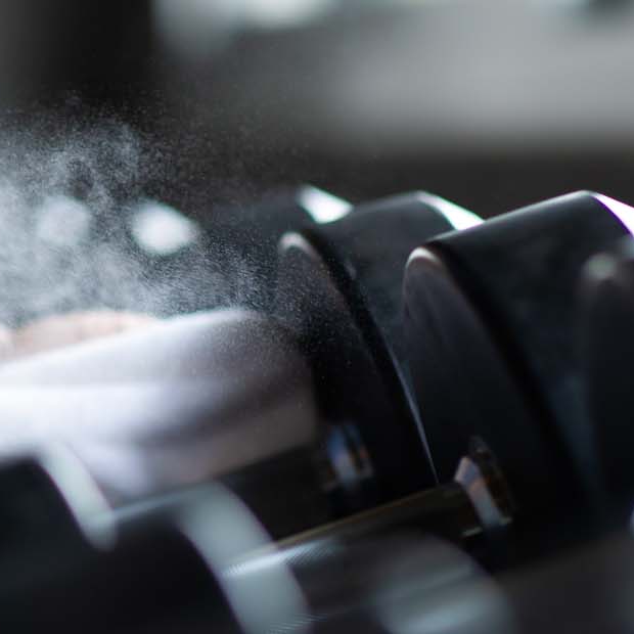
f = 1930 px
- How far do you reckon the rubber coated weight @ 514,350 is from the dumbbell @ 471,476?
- 2.9 inches.
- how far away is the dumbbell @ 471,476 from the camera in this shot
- 30.5 inches.
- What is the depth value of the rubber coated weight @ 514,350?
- 28.5 inches.
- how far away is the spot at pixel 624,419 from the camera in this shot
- 26.9 inches.
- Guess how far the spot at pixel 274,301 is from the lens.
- 33.7 inches.
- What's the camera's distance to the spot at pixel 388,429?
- 33.0 inches.
